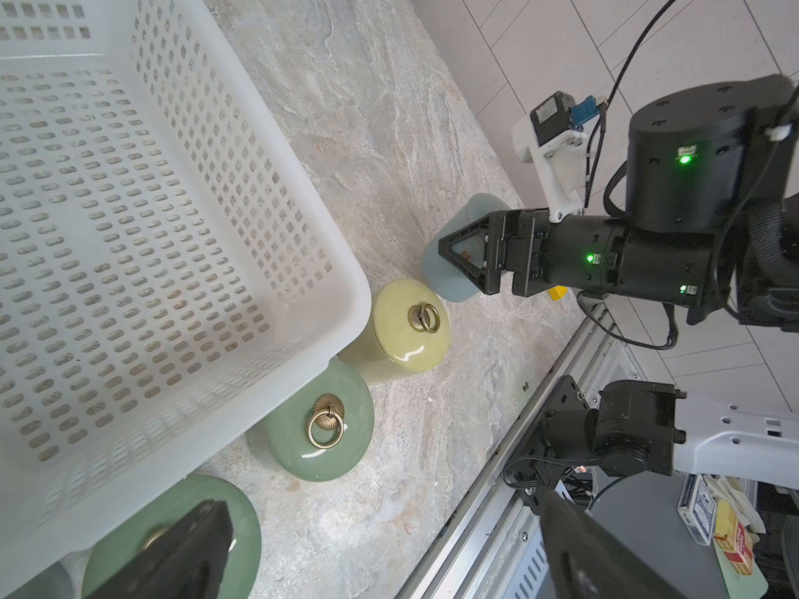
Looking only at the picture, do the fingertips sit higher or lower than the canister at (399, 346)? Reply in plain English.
In the picture, the fingertips appear lower than the canister at (399, 346).
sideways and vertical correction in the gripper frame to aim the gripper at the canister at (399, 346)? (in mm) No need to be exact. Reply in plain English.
Move the gripper 8 mm right and 57 mm down.
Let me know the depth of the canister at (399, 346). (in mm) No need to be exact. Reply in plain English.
Looks like 274 mm.
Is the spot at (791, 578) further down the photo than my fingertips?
Yes.
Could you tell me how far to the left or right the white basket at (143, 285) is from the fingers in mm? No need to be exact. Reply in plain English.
Roughly 192 mm left for the white basket.
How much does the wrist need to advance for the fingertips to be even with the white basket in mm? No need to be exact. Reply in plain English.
Approximately 185 mm.
